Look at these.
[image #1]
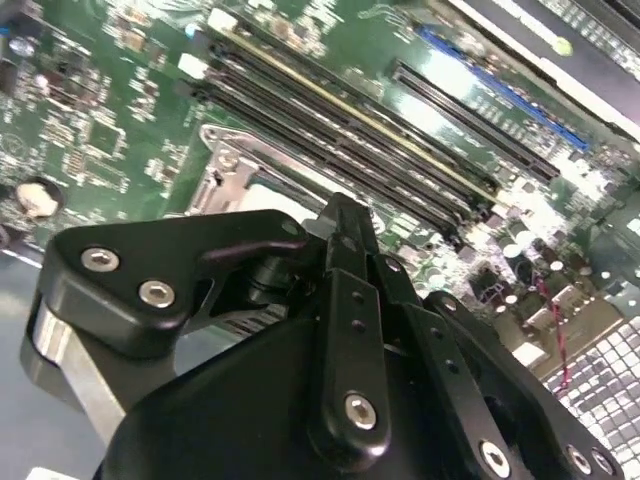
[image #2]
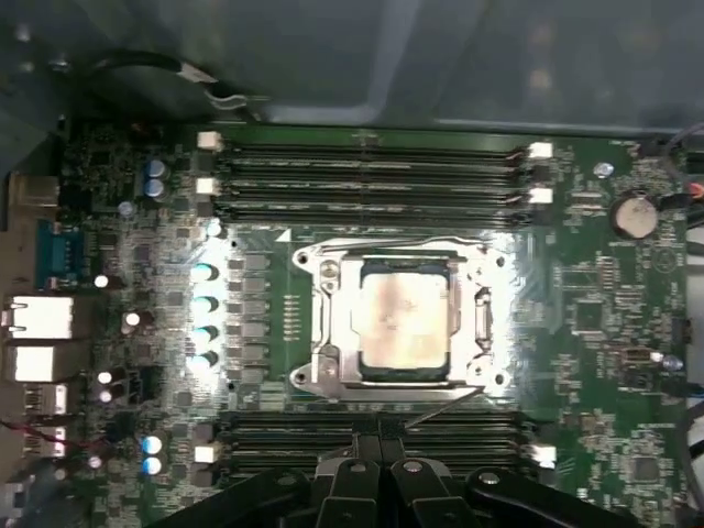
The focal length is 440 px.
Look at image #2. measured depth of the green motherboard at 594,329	21.4 cm.
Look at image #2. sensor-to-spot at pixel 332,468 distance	11.9 cm.
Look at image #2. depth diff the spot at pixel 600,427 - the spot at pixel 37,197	3.5 cm.
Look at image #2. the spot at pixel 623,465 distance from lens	21.3 cm.
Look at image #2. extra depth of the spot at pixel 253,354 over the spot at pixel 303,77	2.7 cm.
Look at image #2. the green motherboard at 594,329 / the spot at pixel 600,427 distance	4.8 cm.
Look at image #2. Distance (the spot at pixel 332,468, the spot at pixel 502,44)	14.0 cm.
